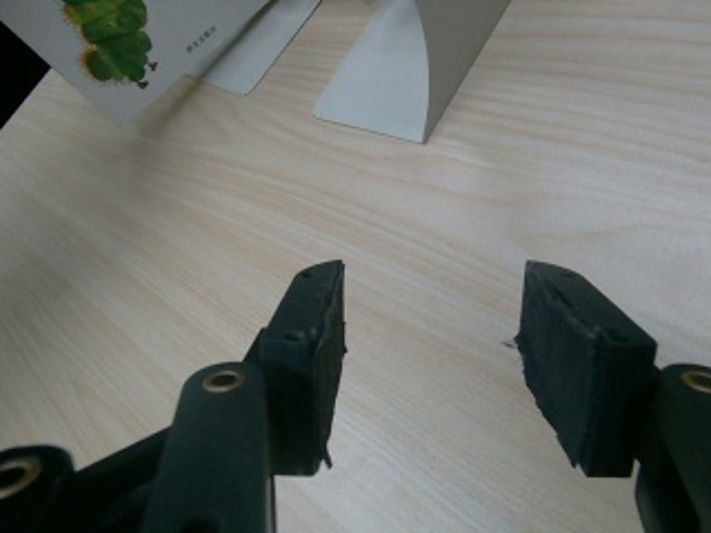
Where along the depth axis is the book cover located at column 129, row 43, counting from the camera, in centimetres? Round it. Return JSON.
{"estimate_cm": 32}
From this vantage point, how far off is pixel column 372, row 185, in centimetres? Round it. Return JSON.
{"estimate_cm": 25}
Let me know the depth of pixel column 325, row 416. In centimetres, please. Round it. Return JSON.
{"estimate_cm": 8}
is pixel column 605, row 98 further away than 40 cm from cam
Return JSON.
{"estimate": false}
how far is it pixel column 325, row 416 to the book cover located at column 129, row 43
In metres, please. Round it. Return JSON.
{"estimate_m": 0.32}
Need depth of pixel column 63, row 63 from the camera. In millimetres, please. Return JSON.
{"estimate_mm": 305}
